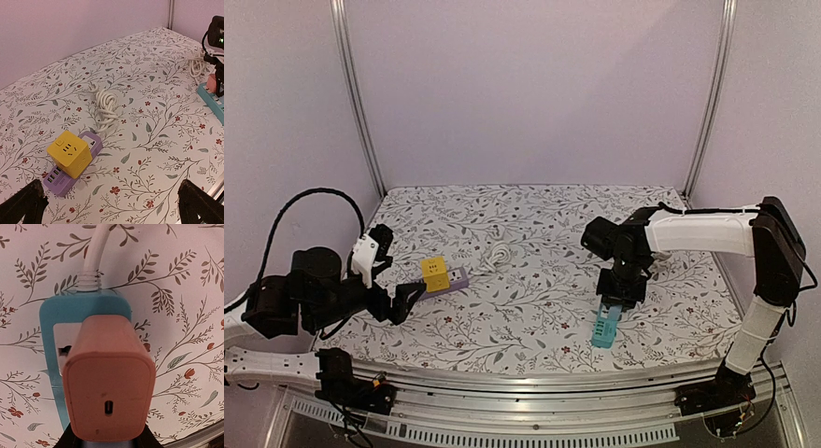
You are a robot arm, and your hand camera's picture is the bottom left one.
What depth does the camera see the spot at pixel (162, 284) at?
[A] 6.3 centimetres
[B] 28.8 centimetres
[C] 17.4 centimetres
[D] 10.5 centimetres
D

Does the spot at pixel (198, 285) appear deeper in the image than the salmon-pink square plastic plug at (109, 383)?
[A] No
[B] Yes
B

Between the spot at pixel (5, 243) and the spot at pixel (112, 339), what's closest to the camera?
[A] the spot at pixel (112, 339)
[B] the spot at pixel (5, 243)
A

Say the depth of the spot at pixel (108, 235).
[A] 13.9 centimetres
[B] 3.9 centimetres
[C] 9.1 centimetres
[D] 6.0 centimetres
C

